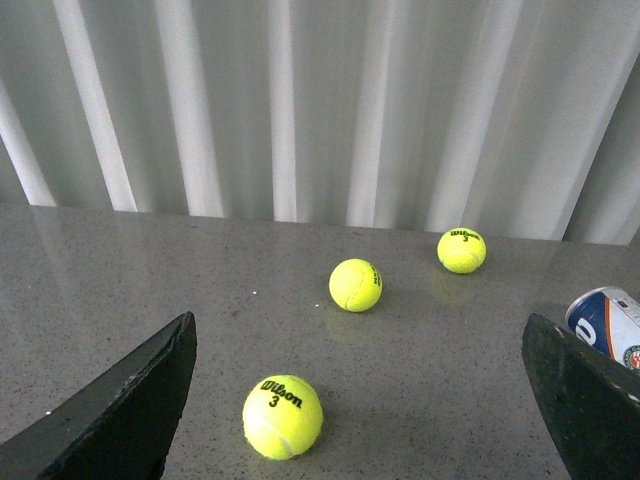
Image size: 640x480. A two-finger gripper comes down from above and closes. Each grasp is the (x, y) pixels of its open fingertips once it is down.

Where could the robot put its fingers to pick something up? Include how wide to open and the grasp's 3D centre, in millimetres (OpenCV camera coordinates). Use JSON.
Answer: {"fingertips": [[435, 249], [489, 255]], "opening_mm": 79, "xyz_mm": [212, 10, 593]}

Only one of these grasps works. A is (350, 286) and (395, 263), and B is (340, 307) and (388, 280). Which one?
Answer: B

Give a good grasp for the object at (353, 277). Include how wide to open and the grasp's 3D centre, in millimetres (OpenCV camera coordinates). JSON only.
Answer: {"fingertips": [[324, 279], [387, 295]], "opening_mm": 83, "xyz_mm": [45, 53, 504]}

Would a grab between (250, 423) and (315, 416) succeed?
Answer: No

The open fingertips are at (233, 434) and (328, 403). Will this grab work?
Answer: Yes

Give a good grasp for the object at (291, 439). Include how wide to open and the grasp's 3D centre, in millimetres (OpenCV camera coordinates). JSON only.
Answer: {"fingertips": [[231, 421], [333, 418]], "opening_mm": 87, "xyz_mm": [-31, 148, 339]}

